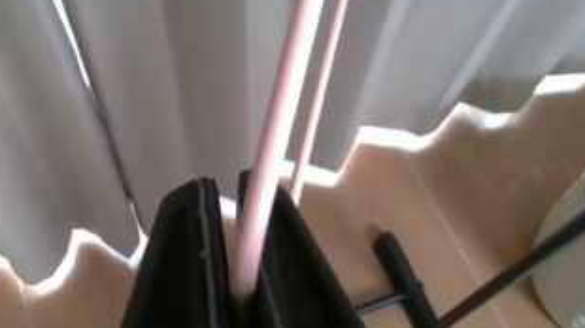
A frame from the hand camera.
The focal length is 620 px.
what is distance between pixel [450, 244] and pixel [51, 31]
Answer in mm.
roughly 900 millimetres
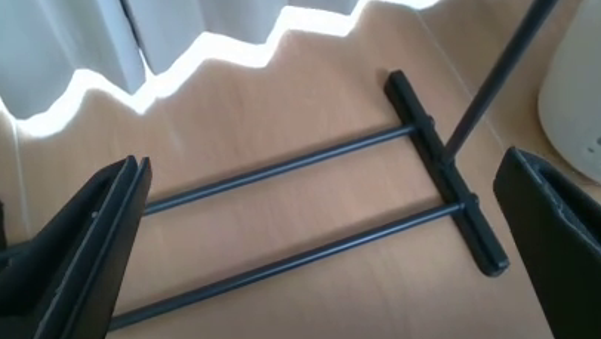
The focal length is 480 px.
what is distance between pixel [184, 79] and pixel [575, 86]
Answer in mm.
roughly 677 millimetres
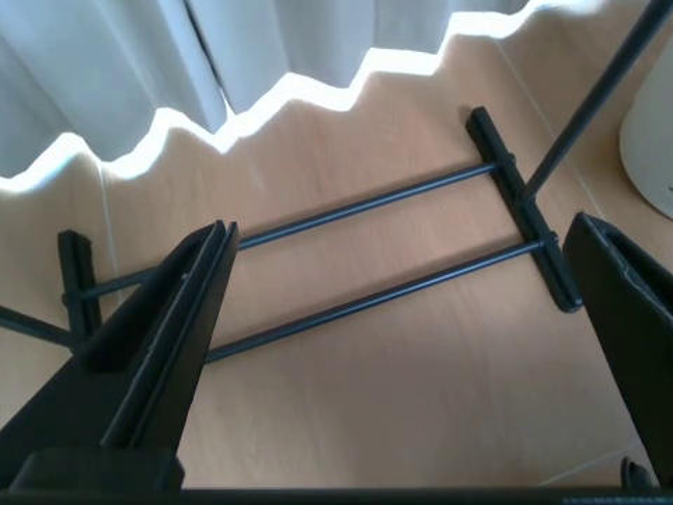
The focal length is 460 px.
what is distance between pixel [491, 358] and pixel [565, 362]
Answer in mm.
roughly 117 millimetres
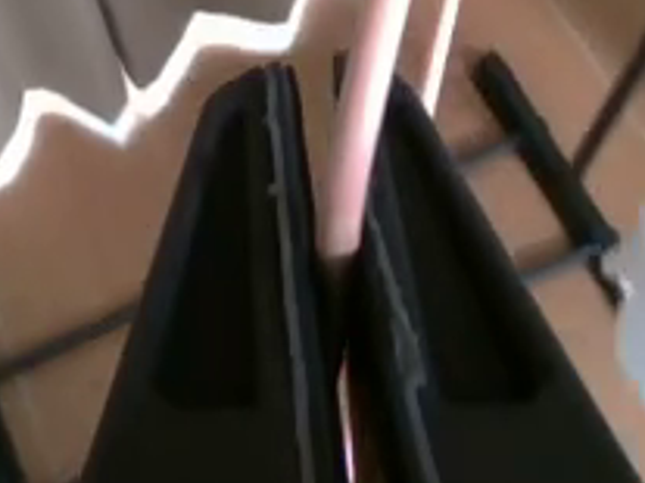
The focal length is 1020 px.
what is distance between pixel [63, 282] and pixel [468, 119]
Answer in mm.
roughly 554 millimetres
